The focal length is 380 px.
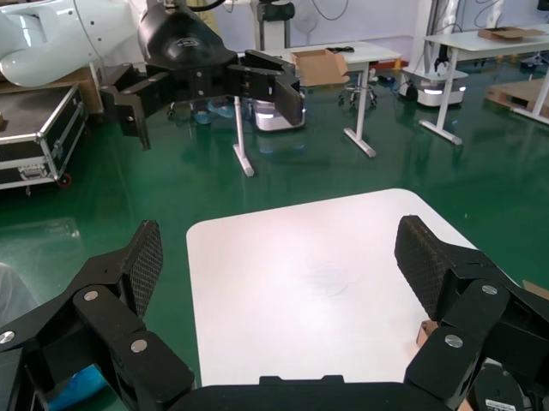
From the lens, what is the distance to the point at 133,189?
8.227ft

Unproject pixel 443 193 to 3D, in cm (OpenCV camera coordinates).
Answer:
(105.9, -7.8, 241.3)

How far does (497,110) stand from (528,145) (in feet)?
2.53

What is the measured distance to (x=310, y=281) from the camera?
72.4 cm

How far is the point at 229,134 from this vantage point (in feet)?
10.76

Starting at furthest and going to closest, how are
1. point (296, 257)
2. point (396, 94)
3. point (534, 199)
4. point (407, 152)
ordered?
1. point (396, 94)
2. point (407, 152)
3. point (534, 199)
4. point (296, 257)

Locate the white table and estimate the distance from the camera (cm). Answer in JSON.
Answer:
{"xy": [292, 335], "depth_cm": 62.0}

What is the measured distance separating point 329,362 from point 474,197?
2.15 m

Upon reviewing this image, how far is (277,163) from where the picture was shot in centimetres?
280.2

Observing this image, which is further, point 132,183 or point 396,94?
point 396,94

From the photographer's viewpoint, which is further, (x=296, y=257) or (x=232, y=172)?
(x=232, y=172)

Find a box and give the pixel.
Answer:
[426,330]

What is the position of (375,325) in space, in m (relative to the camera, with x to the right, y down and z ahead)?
(0.169, 0.203, 0.635)

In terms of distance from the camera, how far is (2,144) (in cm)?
219.3

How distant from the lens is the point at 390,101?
3.91m

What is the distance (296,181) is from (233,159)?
1.875ft

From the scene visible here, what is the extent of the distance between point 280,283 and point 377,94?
380.8 cm

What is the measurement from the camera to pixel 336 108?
378.4 centimetres

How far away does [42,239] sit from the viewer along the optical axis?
80.85 inches
